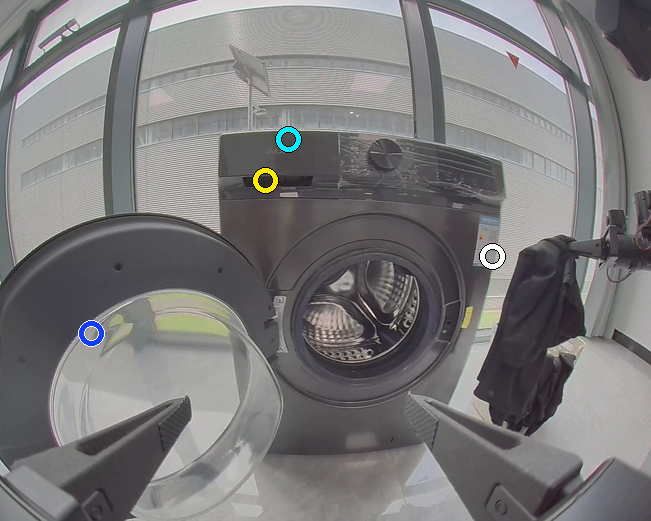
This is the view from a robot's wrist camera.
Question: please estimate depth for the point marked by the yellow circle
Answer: approx. 38.2 centimeters

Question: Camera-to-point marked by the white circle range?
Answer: approx. 46.7 centimeters

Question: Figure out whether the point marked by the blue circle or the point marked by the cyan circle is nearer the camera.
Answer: the point marked by the blue circle

